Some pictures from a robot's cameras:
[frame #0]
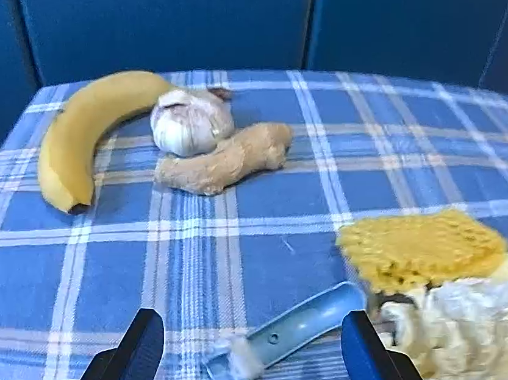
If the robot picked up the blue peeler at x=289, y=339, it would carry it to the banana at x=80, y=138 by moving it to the left in the frame.
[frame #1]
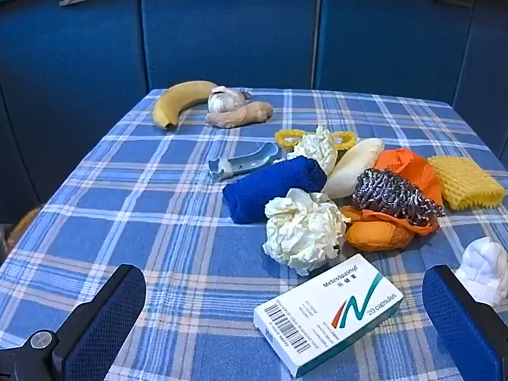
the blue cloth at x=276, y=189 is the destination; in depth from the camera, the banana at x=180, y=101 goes closer
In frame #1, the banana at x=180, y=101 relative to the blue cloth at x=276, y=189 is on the left.
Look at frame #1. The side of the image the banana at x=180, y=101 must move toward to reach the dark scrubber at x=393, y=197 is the right.
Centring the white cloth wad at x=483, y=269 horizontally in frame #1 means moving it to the left.
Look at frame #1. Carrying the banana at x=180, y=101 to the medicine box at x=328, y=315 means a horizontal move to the right in the frame.
